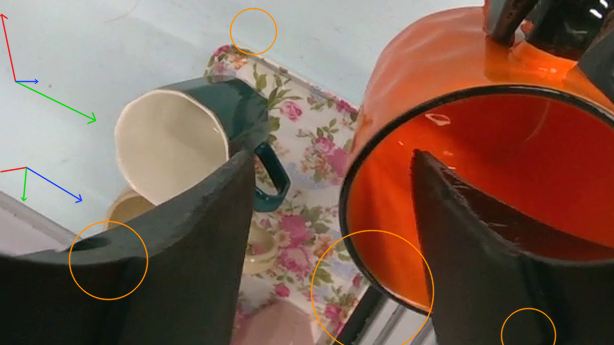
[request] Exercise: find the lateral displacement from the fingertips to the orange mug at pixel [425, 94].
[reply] Right 24 mm
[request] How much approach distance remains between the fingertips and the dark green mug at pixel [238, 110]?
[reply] 116 mm
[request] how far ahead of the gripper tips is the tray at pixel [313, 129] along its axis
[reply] 147 mm
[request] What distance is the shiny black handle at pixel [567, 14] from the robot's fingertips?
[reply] 83 mm
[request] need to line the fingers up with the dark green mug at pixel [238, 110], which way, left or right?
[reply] Left
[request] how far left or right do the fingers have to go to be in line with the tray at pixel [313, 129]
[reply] Left 20 mm
